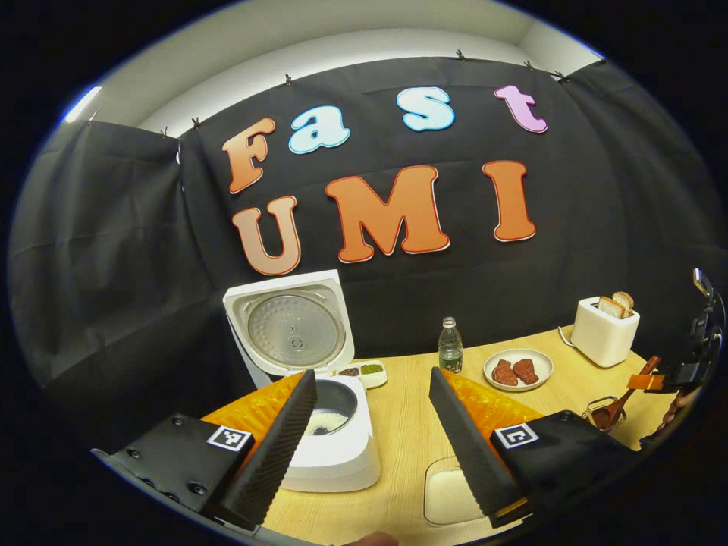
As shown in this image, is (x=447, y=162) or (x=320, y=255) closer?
(x=447, y=162)

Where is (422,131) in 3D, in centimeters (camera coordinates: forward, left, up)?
(65.5, -18.8, 52.8)

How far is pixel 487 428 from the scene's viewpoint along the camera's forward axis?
0.070 meters

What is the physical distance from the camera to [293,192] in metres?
0.812

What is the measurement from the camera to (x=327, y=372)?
1.615 feet

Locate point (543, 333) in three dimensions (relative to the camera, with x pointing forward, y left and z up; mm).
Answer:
(680, -650, -246)

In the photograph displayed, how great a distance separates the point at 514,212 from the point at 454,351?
0.519 m

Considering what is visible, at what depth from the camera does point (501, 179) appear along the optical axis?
0.629 meters

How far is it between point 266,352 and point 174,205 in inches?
37.49

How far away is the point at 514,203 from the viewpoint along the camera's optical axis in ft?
2.088

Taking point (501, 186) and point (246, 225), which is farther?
point (246, 225)

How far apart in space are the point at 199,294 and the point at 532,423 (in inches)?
46.06

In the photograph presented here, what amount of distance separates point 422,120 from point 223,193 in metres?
0.882

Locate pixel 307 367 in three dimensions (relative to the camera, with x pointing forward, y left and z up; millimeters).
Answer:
(494, 127, -239)

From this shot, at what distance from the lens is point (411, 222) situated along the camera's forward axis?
0.727 m

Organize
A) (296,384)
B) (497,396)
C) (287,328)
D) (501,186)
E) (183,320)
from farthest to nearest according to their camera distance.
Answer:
(183,320) → (501,186) → (287,328) → (296,384) → (497,396)

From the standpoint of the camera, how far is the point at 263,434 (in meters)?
0.069

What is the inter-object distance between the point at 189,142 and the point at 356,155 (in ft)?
3.240

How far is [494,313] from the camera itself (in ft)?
2.377

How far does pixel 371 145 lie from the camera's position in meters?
0.706

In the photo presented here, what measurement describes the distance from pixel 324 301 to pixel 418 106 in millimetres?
778

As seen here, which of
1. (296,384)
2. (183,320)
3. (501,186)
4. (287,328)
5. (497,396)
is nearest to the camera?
(497,396)

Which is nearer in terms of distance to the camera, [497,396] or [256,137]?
[497,396]
